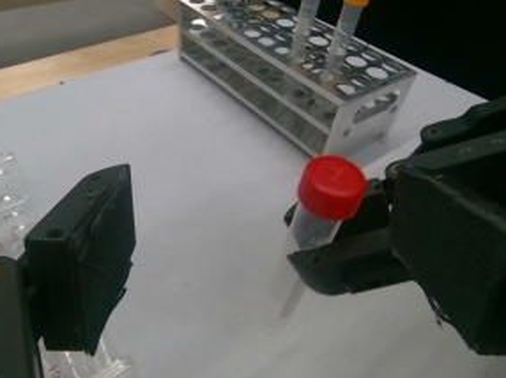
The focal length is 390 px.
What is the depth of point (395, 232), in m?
0.093
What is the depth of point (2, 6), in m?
1.306
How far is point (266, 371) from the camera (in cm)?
22.3
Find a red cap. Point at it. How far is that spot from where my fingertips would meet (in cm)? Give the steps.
Where the fingertips would meet: pixel (256, 190), depth: about 11.2 cm
Red cap: pixel (333, 181), depth: about 12.4 cm
Ahead = object depth - fingertip depth = 12.4 - 11.2 = 1.2 cm
Right of the fingertips: about 2.6 cm
Down from the fingertips: about -0.3 cm
Total distance = sqrt(ahead^2 + right^2 + down^2) = sqrt(1.2^2 + 2.6^2 + (-0.3)^2) = 2.9 cm
